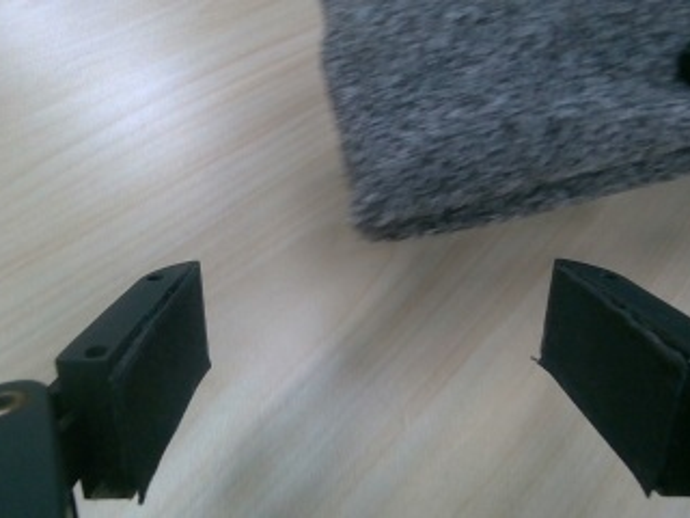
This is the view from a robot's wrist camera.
From the camera's point of view, which is nearer: the spot at <102, 452> or the spot at <356, 335>?
the spot at <102, 452>

ok so the spot at <412, 387> and the spot at <492, 165>, which one is further away from the camera in this shot
the spot at <412, 387>

Where along the depth axis is the spot at <451, 443>, counting from the camera in centimeters? Roughly is fine.
14 cm

